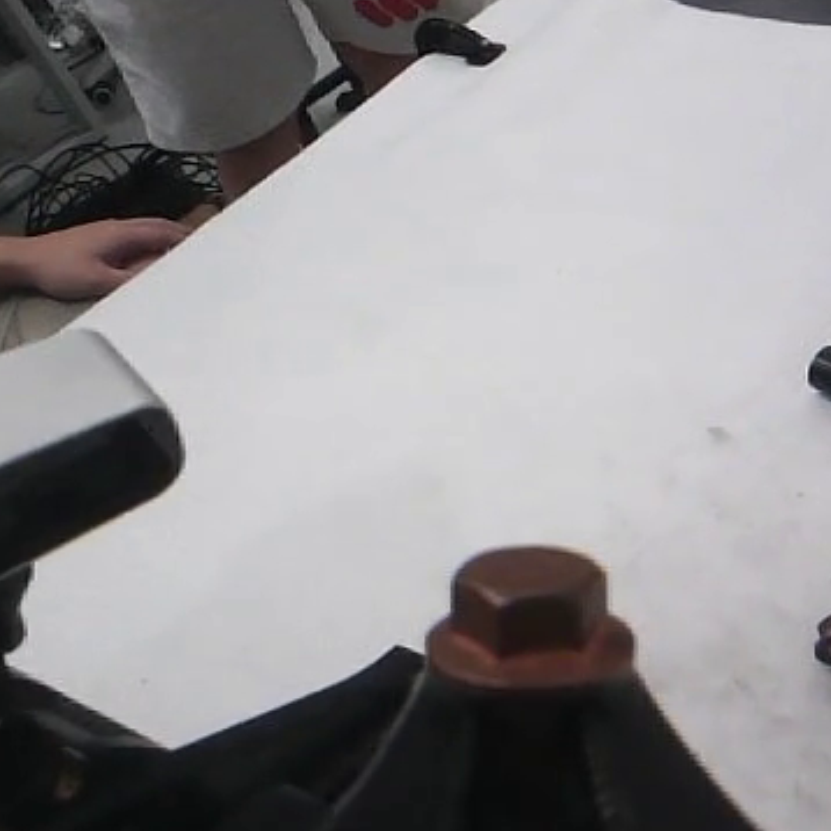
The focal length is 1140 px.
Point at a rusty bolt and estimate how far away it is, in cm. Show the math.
Pixel: (528, 625)
Edge pixels: (446, 618), (616, 618)
Span in the image = 616 − 446 = 170 px
True span ≈ 1.7 cm
Depth = focal length × true span / span in the image = 1140 × 1.7 / 170 = 11.4 cm
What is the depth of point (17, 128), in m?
3.090
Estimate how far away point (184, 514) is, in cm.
51.6
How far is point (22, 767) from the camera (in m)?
0.171
